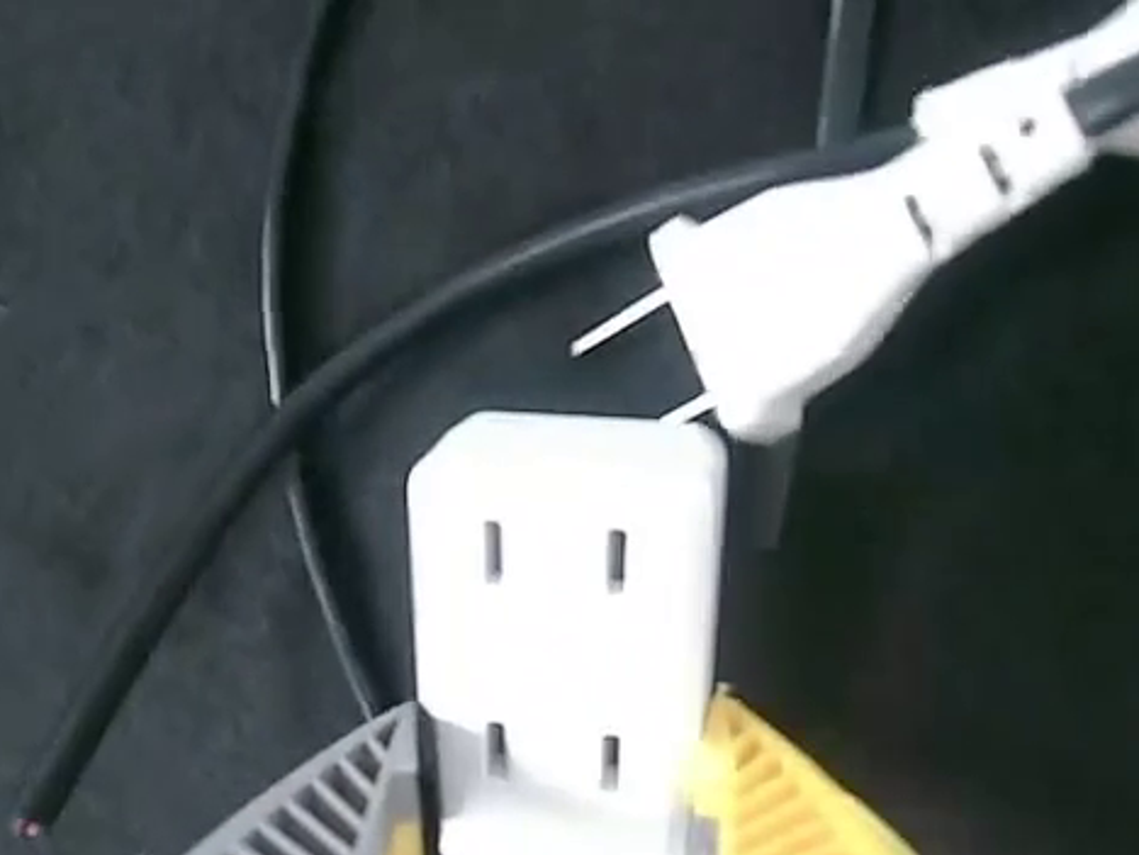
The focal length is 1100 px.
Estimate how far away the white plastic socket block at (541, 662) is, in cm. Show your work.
True size ≈ 2.9 cm
Edge pixels: (417, 656), (711, 672)
Apparent size = √((711 − 417)² + (672 − 656)²) = 294 px
Distance = focal length × true size ÷ apparent size = 1100 × 2.9 ÷ 294 = 10.9 cm
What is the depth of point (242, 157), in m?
0.137
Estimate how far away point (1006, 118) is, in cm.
9.4
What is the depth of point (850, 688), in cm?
12.7
